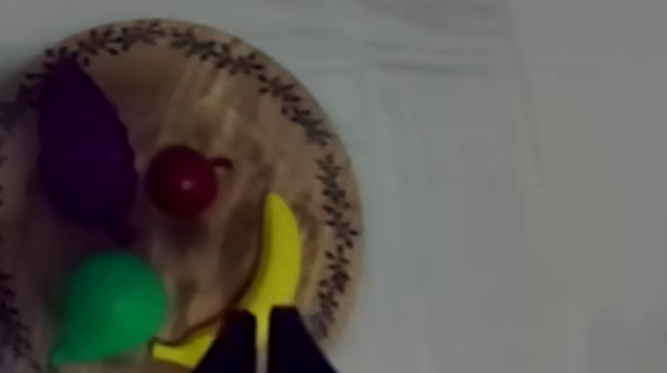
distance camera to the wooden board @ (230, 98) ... 458 mm
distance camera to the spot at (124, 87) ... 416 mm
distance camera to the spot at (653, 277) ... 543 mm
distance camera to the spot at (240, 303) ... 418 mm
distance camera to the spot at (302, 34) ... 501 mm
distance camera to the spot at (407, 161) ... 531 mm
